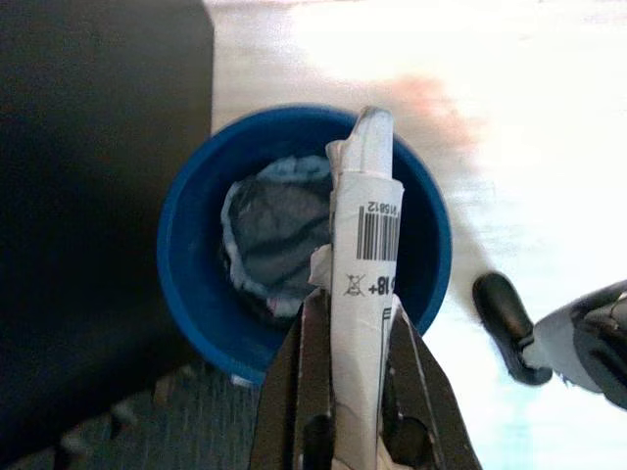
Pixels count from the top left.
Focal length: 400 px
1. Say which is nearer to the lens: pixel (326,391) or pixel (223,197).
Pixel (326,391)
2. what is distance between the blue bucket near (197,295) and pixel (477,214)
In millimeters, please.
About 456 mm
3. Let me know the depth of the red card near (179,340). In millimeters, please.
No red card in this image
